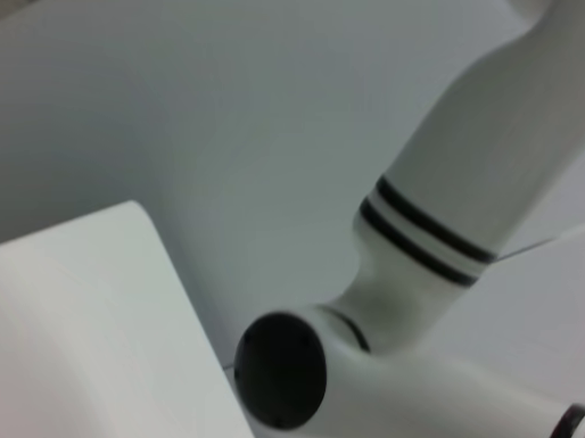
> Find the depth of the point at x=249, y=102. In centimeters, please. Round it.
65 cm
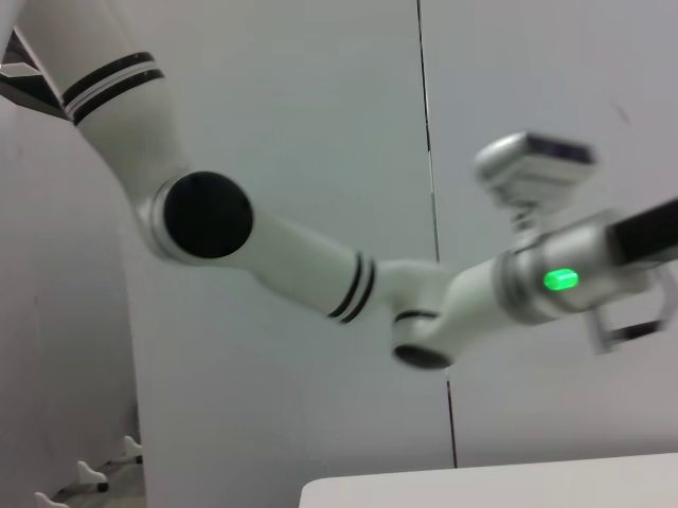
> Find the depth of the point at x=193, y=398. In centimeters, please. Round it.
83 cm
